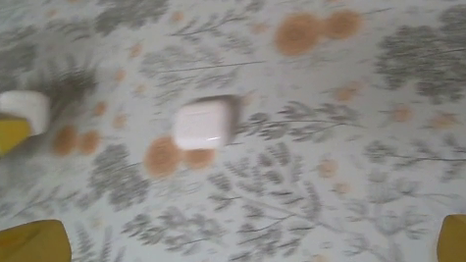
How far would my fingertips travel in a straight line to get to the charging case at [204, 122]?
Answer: 250 mm.
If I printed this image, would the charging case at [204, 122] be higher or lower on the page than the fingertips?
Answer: Higher.
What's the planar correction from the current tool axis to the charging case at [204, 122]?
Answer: Left 39 mm, down 98 mm.
